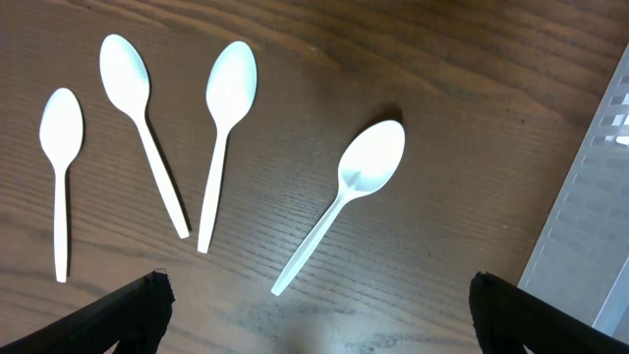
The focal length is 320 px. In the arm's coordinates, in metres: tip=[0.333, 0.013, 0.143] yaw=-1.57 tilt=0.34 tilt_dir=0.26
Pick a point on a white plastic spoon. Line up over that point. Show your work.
White plastic spoon: pixel (371, 156)
Where the gripper would land: (334, 195)
Offset right in the image ≈ 0.027 m
Offset up in the image ≈ 0.031 m
Image right, in the arm's axes = (cos(yaw), sin(yaw)) = (cos(-1.57), sin(-1.57)) = (0.001, -1.000)
Image up, in the arm's axes = (-sin(yaw), cos(yaw)) = (1.000, 0.001)
Move = offset right × image right + offset up × image up = 0.027 × (0.001, -1.000) + 0.031 × (1.000, 0.001) = (0.031, -0.027) m
Target = tip + move = (0.333, 0.013) + (0.031, -0.027) = (0.364, -0.014) m
Length of the move = √(0.031² + (-0.027)²) = 0.041 m
Lined up before the move (within 0.02 m)? 0.041 ≥ 0.02, so no
